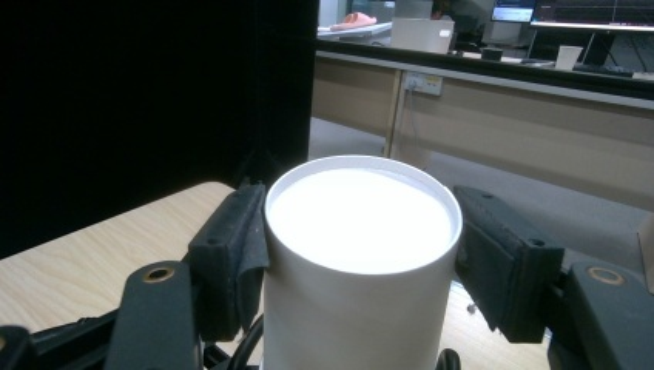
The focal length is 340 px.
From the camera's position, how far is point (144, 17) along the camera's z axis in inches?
40.50

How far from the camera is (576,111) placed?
111.2cm

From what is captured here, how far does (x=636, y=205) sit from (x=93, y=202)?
1.77m

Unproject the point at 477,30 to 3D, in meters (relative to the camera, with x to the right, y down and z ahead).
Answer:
(1.473, -1.513, 3.255)

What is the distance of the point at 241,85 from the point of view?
4.252ft

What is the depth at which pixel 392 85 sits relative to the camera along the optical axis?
150.3 cm

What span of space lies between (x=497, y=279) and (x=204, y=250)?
0.196 ft

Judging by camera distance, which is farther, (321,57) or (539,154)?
(321,57)

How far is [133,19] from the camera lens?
1009mm

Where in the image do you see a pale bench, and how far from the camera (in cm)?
(540, 131), 120.0 cm

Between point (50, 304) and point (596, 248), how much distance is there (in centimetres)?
178.2

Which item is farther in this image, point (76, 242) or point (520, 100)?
point (520, 100)

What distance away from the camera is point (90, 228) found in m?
0.42

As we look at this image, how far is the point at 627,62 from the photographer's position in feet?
4.62

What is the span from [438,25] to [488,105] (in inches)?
15.09

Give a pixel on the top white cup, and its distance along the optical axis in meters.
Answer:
(360,261), 0.068 meters

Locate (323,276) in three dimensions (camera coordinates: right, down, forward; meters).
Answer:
(-0.001, 0.018, 0.067)

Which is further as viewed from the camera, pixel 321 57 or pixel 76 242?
pixel 321 57

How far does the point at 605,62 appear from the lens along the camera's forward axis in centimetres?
139.0
